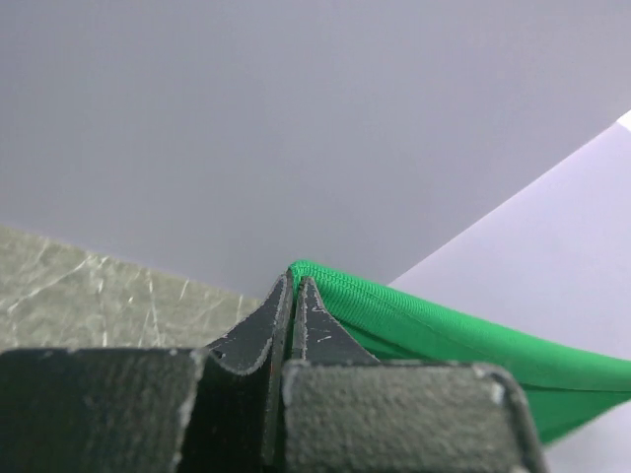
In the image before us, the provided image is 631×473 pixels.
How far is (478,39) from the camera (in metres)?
0.610

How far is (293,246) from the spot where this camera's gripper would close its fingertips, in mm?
740

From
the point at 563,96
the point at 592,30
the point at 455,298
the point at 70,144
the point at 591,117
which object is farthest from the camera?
the point at 455,298

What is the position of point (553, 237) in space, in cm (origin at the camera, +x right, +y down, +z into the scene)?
(51.9, -0.2, 82.8)

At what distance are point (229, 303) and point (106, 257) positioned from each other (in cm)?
28.9

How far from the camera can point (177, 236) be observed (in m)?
0.780

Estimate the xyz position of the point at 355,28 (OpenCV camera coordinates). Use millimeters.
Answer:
(60, -306, 556)

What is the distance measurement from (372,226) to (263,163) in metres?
0.321

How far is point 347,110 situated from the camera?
0.656 metres

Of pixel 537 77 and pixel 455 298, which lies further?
pixel 455 298

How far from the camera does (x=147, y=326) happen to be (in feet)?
2.396

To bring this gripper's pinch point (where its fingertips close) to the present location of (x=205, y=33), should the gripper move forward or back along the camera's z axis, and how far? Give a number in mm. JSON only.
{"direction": "forward", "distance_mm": 368}

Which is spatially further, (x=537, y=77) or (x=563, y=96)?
(x=563, y=96)

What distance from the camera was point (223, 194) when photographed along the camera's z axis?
0.730 meters

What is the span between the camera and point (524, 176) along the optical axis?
0.890 m

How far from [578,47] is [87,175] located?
86.7 cm

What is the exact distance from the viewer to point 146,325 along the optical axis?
0.730m

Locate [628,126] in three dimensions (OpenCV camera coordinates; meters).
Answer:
(0.649, -0.232, 0.788)

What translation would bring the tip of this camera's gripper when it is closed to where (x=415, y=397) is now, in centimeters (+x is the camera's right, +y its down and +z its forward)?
(1.4, -0.5, -11.8)

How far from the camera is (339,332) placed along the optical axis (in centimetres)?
9.1

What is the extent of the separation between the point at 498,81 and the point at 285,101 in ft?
1.256

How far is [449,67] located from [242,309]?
681mm

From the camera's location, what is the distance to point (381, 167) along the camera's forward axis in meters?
0.770

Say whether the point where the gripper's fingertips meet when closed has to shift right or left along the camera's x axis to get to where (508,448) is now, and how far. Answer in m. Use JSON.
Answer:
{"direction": "right", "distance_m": 0.021}

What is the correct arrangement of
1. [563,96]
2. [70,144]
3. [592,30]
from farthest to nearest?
[563,96], [592,30], [70,144]

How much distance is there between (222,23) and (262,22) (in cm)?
5.4

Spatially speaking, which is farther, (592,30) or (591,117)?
(591,117)
